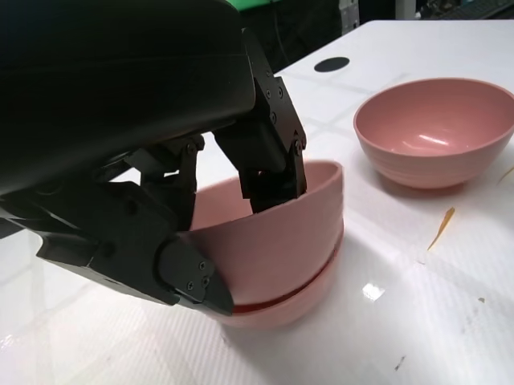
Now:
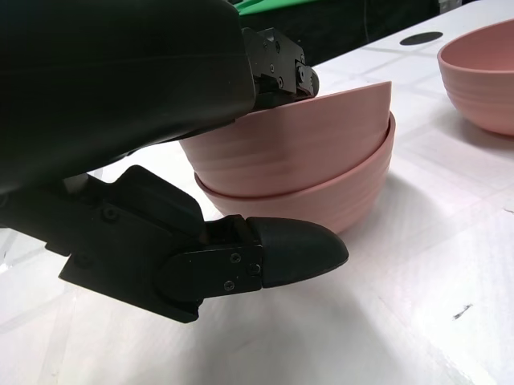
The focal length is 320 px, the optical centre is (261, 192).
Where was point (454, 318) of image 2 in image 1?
[395, 369]
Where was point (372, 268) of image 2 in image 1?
[330, 330]
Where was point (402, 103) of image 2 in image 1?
[326, 145]
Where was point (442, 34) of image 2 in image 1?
[348, 60]
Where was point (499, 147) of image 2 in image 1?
[408, 196]
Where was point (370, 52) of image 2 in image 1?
[290, 79]
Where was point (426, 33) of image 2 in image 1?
[335, 58]
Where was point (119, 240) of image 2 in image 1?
on the gripper
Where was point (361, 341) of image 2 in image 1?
out of view
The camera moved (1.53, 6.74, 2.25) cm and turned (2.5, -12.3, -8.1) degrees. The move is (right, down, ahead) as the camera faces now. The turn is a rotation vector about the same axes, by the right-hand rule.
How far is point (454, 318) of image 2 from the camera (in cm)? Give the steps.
Same point in image 1: (395, 369)
Lens distortion: small
Corrected for the turn = (395, 369) rotated by (-2.5, 12.3, 8.1) degrees = (457, 435)
Shift in y = 435 - 318 = 117 px
Pixels from centre = 435 - 192 = 243 px
Depth = (focal length * move down - pixels from centre * move ahead) / shift = (320 * 6.74 - 243 * 2.25) / 117 = (2156.8 - 546.75) / 117 = 1610.05 / 117 = 13.8 cm
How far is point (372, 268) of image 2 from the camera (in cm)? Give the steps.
Same point in image 1: (330, 330)
Lens distortion: small
Corrected for the turn = (330, 330) rotated by (-2.5, 12.3, 8.1) degrees = (385, 371)
Shift in y = 371 - 268 = 103 px
Pixels from centre = 371 - 192 = 179 px
Depth = (focal length * move down - pixels from centre * move ahead) / shift = (320 * 6.74 - 179 * 2.25) / 103 = (2156.8 - 402.75) / 103 = 1754.05 / 103 = 17.0 cm
